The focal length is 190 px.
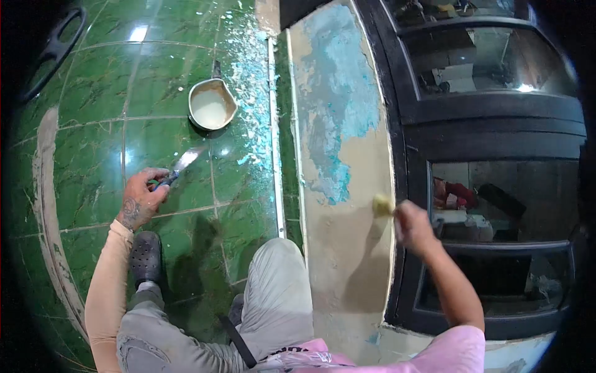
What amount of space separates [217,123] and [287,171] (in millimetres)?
342

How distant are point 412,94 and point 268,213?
666 mm

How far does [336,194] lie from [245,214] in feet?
1.11

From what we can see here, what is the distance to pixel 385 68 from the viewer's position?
1.473ft

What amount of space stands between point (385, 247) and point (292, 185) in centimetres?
43.7

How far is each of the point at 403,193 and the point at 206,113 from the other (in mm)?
654

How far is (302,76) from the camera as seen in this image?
2.187 ft

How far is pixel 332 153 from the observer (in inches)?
24.41

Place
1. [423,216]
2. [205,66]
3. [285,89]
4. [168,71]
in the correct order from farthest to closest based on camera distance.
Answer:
1. [285,89]
2. [205,66]
3. [168,71]
4. [423,216]

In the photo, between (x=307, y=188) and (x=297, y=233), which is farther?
(x=297, y=233)

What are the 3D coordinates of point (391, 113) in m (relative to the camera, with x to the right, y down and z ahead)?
(0.263, -0.216, 0.473)

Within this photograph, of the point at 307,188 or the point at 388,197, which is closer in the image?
the point at 388,197

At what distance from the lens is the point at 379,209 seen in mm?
506

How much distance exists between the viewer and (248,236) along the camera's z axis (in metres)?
0.69

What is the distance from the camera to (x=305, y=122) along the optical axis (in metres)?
0.69

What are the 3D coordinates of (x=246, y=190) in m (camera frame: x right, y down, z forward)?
(-0.196, 0.004, 0.697)

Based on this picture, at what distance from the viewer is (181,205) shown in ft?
1.73

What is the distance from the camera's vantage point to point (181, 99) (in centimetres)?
50.2

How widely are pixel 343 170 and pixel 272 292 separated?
416mm

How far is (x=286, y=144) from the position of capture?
0.77m

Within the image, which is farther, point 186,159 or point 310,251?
point 310,251

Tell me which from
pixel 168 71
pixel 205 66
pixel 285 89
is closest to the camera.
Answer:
pixel 168 71

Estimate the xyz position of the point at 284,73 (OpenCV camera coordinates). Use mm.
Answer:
(-66, -503, 724)
